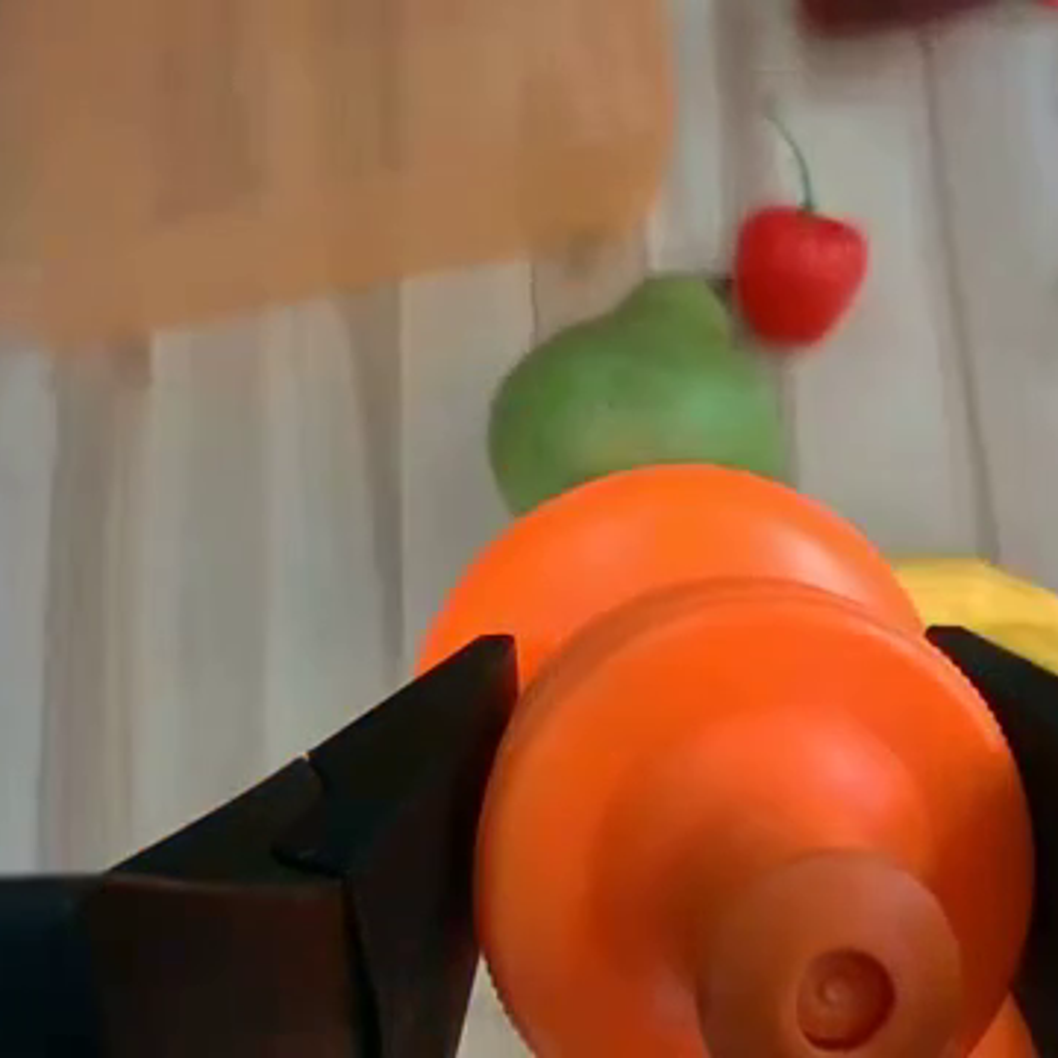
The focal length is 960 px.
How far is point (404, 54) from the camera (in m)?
0.344
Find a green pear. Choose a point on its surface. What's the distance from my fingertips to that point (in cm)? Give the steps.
Where the fingertips would meet: at (746, 687), depth ≈ 10.9 cm
Green pear: at (639, 392), depth ≈ 24.4 cm
Ahead = object depth - fingertip depth = 24.4 - 10.9 = 13.5 cm
Right of the fingertips ≈ -1.4 cm
Down from the fingertips ≈ -5.2 cm
Total distance = √(ahead² + right² + down²) = √(13.5² + (-1.4)² + (-5.2)²) = 14.5 cm
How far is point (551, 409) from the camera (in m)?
0.245
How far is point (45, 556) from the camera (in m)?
0.325
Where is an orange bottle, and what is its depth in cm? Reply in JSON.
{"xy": [756, 847], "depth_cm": 6.8}
